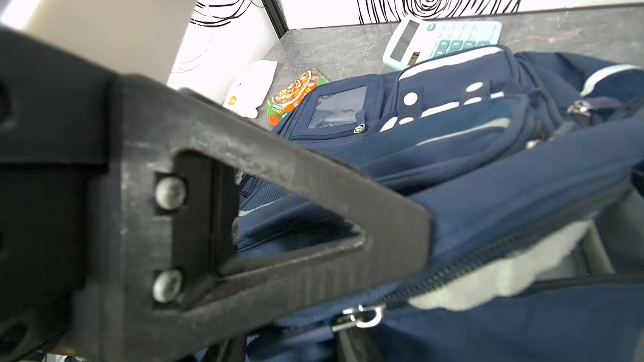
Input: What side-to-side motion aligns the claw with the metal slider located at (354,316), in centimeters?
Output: Looks like 2.1 centimeters to the right.
